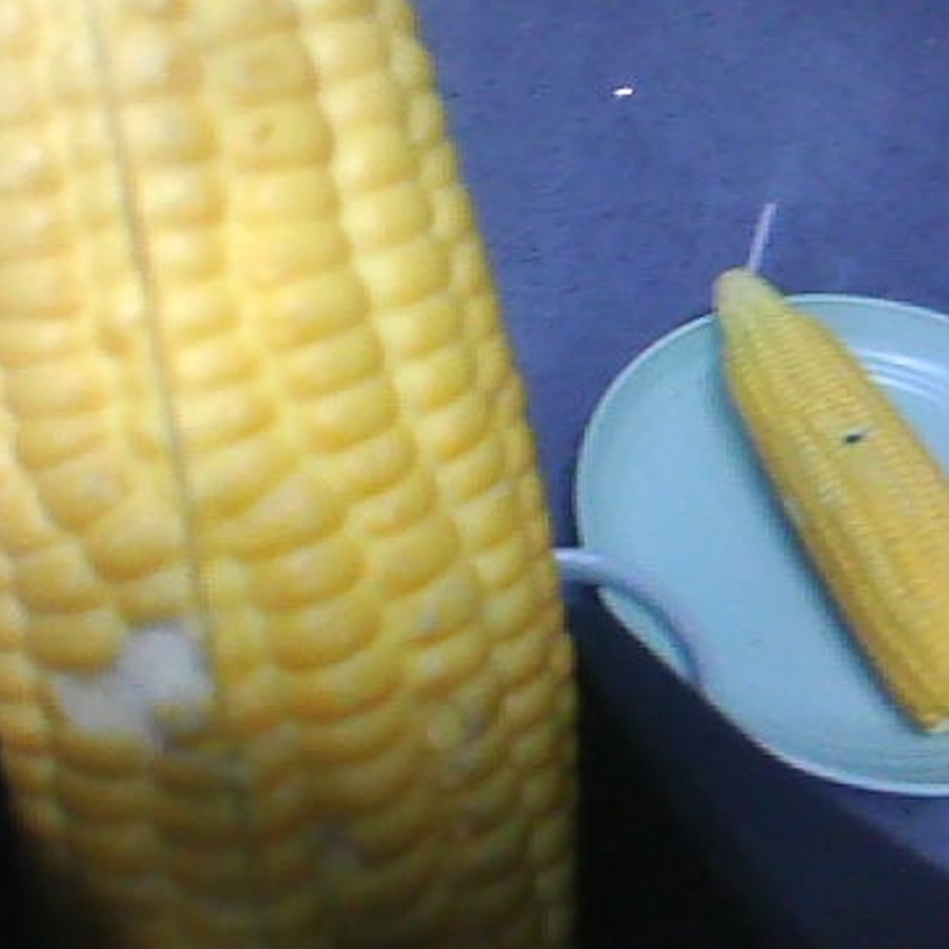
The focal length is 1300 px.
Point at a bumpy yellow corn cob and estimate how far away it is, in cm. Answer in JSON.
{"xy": [926, 588], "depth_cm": 41.1}
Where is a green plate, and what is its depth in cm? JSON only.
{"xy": [675, 496], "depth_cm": 47.9}
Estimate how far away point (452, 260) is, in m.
0.09
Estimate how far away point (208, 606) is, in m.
0.09
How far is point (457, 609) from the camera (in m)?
0.09
